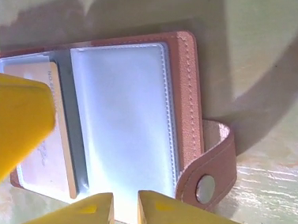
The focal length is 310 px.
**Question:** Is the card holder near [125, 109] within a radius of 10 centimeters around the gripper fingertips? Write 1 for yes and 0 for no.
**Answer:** 1

